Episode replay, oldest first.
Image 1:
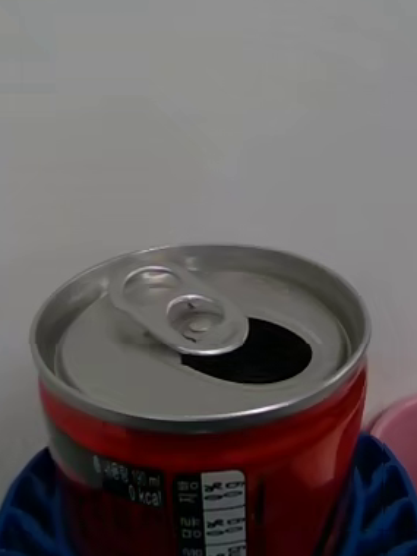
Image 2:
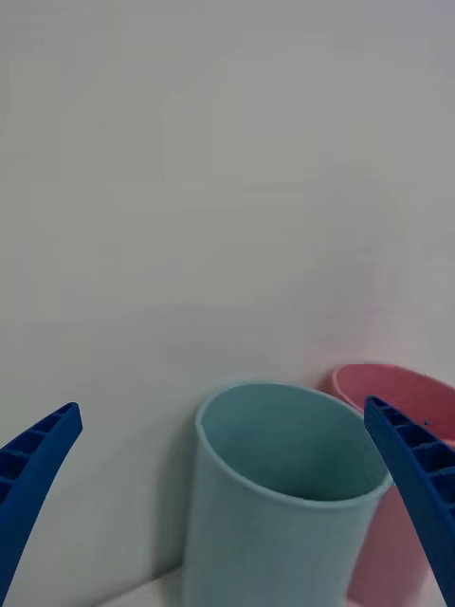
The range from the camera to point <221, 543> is twenty-eight centimetres.
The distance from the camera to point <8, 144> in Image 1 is fourteen centimetres.
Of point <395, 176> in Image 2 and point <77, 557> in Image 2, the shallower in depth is point <77, 557> in Image 2.
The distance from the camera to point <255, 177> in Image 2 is thirty-two centimetres.
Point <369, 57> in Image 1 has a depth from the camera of twenty centimetres.
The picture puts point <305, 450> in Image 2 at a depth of forty centimetres.
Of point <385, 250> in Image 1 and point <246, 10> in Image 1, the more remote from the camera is point <385, 250> in Image 1.
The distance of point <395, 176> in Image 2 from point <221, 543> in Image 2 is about forty centimetres.
